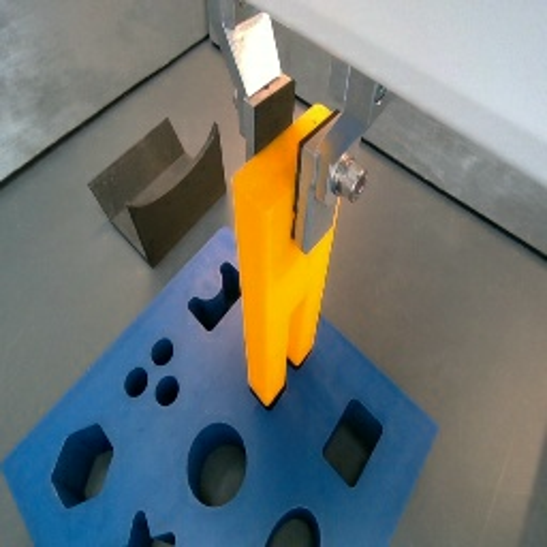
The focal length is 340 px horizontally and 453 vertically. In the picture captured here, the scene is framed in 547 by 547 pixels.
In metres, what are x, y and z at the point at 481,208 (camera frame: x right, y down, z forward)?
(0.254, -0.060, 0.392)

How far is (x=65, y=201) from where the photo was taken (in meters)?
0.427

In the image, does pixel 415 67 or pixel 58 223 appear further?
pixel 58 223

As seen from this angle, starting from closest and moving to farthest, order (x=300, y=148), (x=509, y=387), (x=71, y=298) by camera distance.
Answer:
(x=300, y=148)
(x=509, y=387)
(x=71, y=298)

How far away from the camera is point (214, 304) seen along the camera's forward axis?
0.308 meters

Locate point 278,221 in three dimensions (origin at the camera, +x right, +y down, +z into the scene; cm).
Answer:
(0.4, -1.6, 12.8)

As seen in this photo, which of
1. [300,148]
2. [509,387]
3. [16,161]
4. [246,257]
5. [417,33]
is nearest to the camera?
[417,33]

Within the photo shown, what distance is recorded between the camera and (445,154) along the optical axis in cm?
40.6

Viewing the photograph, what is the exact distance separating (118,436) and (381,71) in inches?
9.99

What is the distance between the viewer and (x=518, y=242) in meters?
0.381

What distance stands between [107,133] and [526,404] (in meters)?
0.559

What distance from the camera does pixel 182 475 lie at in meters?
0.236

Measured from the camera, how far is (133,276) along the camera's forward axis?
37.3 centimetres

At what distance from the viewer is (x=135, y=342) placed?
0.924 feet

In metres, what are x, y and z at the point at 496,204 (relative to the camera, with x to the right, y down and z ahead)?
(0.266, -0.062, 0.384)

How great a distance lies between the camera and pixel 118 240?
1.299 feet

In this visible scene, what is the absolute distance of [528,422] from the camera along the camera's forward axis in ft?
0.967

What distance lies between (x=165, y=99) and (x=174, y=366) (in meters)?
0.367

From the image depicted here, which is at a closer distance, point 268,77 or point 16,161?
point 268,77

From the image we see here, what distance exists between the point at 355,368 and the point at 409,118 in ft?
0.924

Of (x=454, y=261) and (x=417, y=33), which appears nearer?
(x=417, y=33)

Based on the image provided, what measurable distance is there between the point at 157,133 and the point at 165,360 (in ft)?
0.772

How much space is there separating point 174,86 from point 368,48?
524 mm
